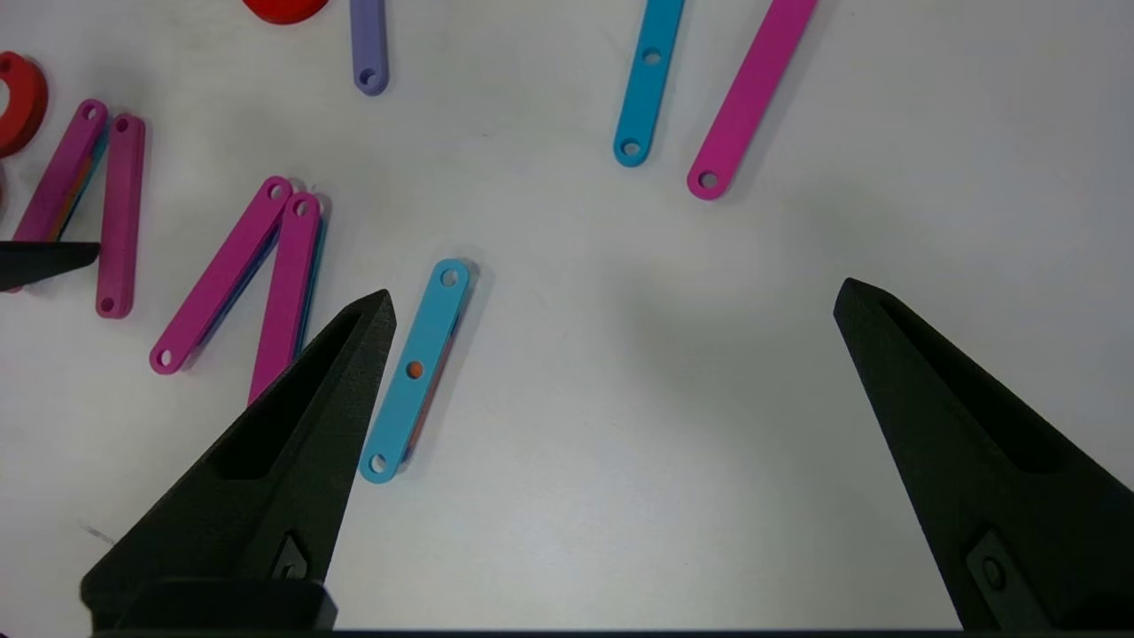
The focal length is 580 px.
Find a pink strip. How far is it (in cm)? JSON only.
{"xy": [237, 253], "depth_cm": 32.2}
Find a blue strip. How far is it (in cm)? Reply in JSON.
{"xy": [635, 147], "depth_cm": 29.9}
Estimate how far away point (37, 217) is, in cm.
35.1
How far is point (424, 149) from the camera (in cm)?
32.2
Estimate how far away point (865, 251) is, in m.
0.273
